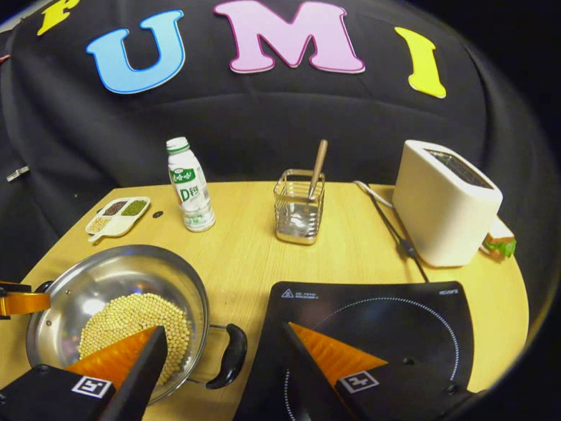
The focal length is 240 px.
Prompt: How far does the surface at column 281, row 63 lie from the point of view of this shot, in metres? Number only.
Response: 0.526

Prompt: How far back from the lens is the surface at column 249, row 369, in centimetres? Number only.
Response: 20.1

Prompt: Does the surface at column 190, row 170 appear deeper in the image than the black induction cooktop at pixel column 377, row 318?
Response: yes

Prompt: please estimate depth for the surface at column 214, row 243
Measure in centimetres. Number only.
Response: 41.6

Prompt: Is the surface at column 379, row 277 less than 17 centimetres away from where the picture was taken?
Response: no

